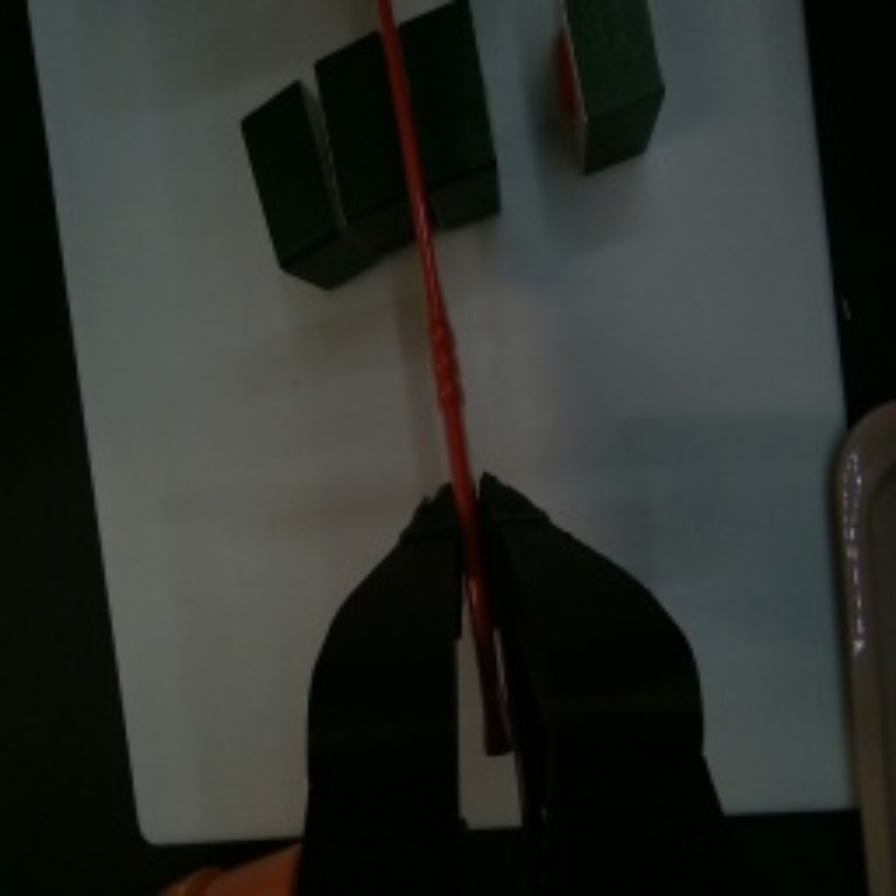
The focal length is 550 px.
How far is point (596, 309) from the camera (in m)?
0.162
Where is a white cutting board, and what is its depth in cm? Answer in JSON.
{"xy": [649, 348], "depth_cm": 16.0}
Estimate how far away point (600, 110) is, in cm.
13.1
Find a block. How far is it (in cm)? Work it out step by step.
Pixel: (285, 138)
Opposite edges: (264, 204), (329, 179)
Size in pixels = sqrt((329 - 264)**2 + (204 - 179)**2) = 70 px
Real size ~ 1.8 cm
Depth = focal length * real size / size in pixels = 550 * 1.8 / 70 = 14.1 cm
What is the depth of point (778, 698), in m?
0.158
